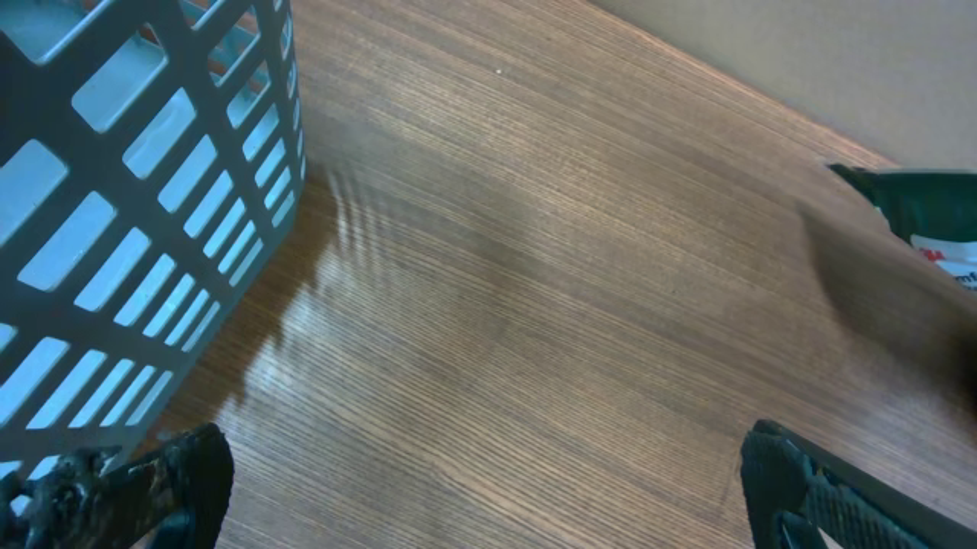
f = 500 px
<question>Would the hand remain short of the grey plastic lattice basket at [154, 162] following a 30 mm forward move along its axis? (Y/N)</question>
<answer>Y</answer>
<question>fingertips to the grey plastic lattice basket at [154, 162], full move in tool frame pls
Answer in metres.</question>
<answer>left 0.098 m; up 0.039 m; forward 0.073 m</answer>
